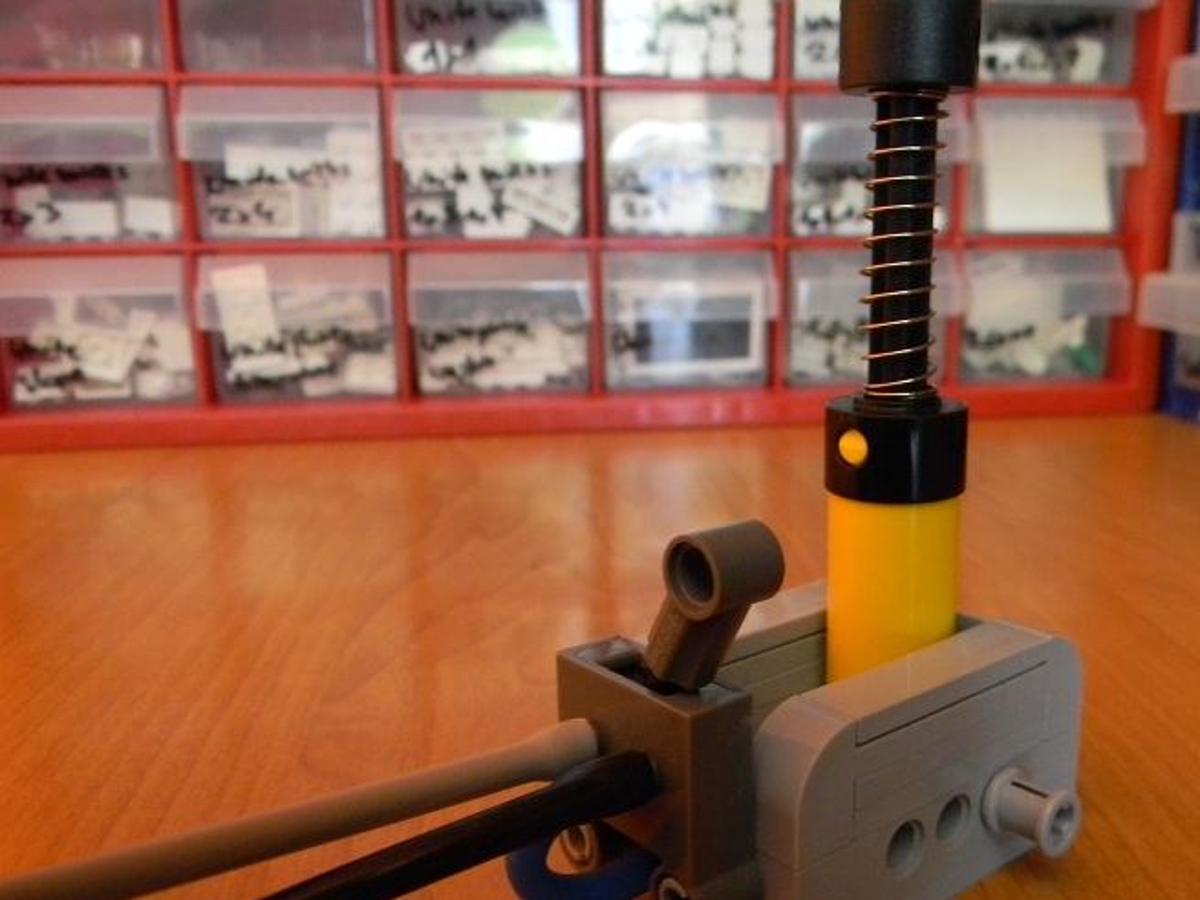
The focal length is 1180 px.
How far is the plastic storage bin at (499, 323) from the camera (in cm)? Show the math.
Edge pixels: (410, 323), (589, 323)
Physical span ~ 6.4 cm
Span in pixels = 589 - 410 = 179 px
Distance = focal length * physical span / span in pixels = 1180 * 6.4 / 179 = 42.2 cm
